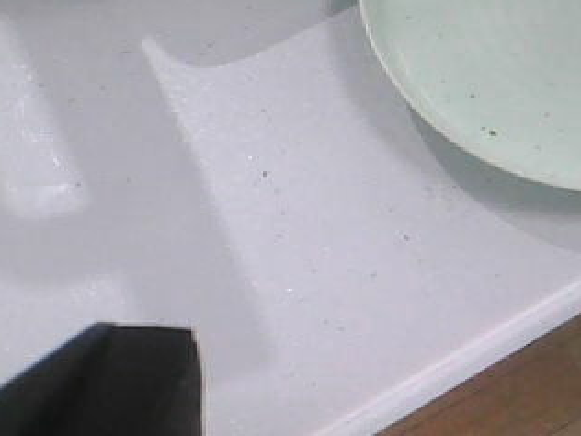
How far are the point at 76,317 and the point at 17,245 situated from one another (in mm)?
37

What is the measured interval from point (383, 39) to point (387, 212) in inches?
2.48

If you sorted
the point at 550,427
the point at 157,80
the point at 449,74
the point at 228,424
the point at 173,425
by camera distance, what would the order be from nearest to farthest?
the point at 173,425, the point at 228,424, the point at 449,74, the point at 157,80, the point at 550,427

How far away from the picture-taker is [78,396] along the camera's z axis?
0.100 meters

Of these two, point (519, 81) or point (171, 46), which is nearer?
point (519, 81)

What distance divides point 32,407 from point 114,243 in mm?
246

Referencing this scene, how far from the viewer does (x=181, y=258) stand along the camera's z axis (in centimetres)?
33.0

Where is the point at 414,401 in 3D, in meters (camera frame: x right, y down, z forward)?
(0.041, 0.061, 0.300)

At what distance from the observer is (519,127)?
1.041ft

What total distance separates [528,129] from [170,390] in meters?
0.242

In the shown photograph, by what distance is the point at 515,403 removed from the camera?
3.361 ft

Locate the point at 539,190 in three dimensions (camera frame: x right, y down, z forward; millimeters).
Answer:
(88, -10, 313)

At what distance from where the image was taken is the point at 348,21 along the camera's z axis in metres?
0.351

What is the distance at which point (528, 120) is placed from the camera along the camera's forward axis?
0.318m

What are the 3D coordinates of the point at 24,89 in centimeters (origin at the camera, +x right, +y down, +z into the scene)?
(-10.1, -5.0, 36.5)

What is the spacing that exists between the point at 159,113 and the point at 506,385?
30.72 inches

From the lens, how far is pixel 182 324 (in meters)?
0.321

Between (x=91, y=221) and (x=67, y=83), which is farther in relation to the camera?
(x=67, y=83)

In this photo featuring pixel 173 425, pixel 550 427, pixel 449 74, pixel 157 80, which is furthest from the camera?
pixel 550 427

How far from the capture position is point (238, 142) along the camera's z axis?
0.341 metres

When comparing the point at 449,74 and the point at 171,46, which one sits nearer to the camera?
the point at 449,74

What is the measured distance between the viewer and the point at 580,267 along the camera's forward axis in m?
0.302

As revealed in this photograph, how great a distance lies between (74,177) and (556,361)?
80.8cm
